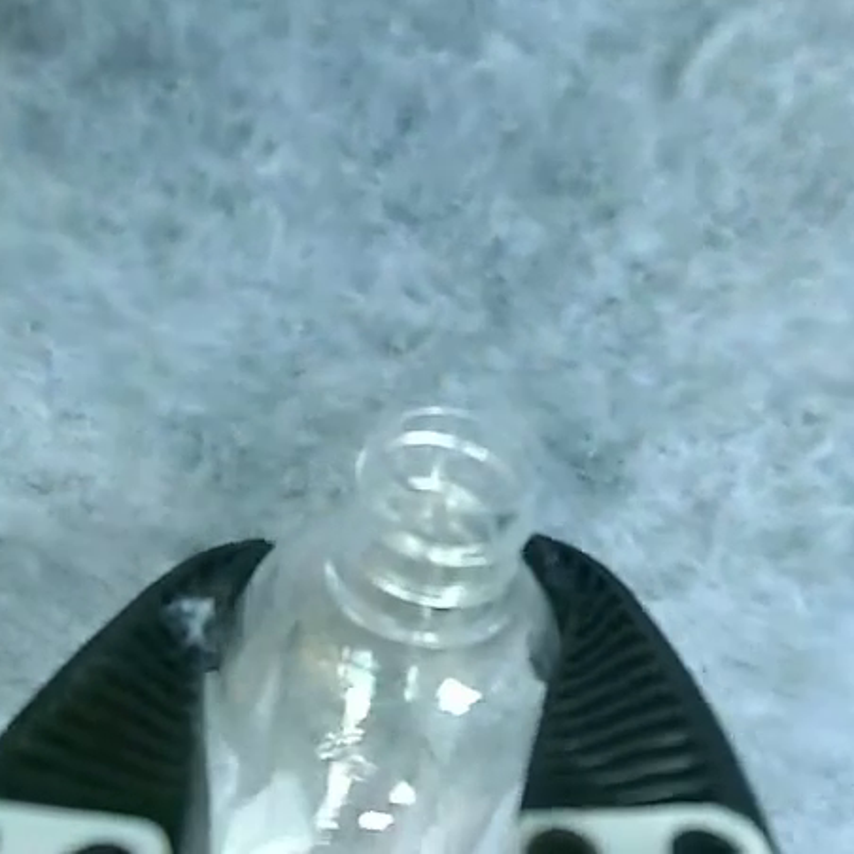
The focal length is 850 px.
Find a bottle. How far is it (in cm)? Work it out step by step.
Pixel: (376, 692)
Edges: (237, 631), (556, 631)
Size in the image = 556 - 237 = 319 px
Actual size ≈ 4.0 cm
Depth = focal length · actual size / size in the image = 850 · 4.0 / 319 = 10.7 cm
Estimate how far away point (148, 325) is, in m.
0.107
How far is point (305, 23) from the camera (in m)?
0.087
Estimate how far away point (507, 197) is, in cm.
9.3
